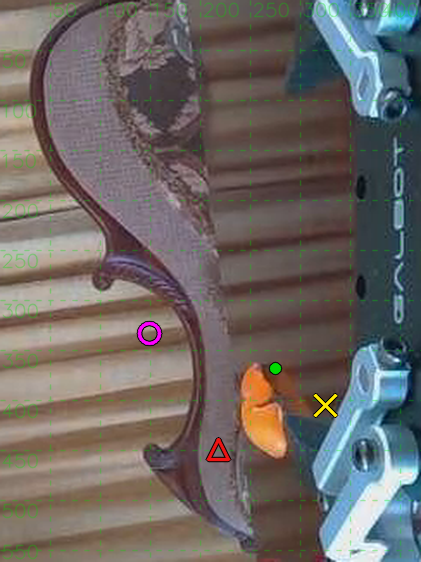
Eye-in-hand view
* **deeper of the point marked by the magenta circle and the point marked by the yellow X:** The point marked by the magenta circle.
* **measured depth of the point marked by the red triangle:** 7 feet.
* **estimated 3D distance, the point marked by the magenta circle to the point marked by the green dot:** 6 feet.
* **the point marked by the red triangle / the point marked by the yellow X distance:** 5 feet.
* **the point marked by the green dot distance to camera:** 2 feet.
